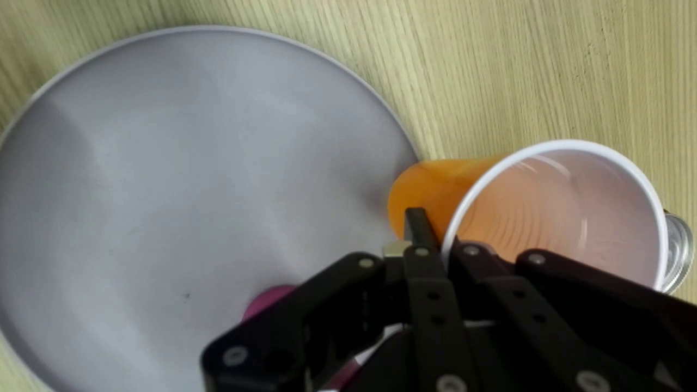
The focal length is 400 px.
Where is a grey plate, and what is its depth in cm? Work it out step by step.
Pixel: (207, 153)
Opposite edges: (74, 66), (253, 295)
Apparent size = √((253 - 74)² + (295 - 66)²) = 291 px
Actual size ≈ 16.7 cm
Depth = focal length × actual size / apparent size = 400 × 16.7 / 291 = 23.0 cm
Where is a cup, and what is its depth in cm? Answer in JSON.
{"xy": [560, 197], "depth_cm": 18.3}
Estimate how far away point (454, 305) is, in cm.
9.5
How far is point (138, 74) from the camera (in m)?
0.219
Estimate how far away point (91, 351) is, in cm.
24.8
